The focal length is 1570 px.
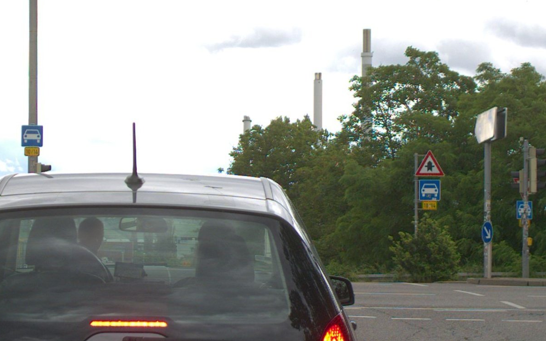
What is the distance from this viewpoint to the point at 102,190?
5.84m

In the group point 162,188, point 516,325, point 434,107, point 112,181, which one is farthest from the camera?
point 434,107

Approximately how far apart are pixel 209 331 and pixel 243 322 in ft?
0.96

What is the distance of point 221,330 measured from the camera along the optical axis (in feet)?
18.0

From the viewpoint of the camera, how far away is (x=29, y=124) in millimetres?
43305

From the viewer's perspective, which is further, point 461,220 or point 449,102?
point 449,102

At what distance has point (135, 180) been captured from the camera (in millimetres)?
6167

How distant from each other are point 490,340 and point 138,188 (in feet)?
39.1

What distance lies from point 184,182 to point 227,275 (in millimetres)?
582

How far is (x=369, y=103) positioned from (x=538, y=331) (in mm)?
56246

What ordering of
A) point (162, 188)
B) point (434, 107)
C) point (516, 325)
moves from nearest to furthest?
point (162, 188), point (516, 325), point (434, 107)

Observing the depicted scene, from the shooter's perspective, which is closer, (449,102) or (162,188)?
(162,188)

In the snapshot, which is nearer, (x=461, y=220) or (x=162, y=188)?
(x=162, y=188)

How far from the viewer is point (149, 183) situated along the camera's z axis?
18.5 feet

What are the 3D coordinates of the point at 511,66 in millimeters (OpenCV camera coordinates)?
(9287, -4013, 61433)

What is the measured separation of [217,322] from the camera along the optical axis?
16.9ft

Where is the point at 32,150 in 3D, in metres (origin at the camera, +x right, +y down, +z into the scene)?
(-6.67, -0.54, 43.18)

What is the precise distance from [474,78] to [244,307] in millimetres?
69930

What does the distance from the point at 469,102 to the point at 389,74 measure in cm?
666

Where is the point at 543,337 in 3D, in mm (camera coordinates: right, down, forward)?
(3028, 1857, 17620)

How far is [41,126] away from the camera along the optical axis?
43345mm

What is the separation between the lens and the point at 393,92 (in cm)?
7306

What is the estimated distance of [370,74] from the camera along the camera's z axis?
7679 cm
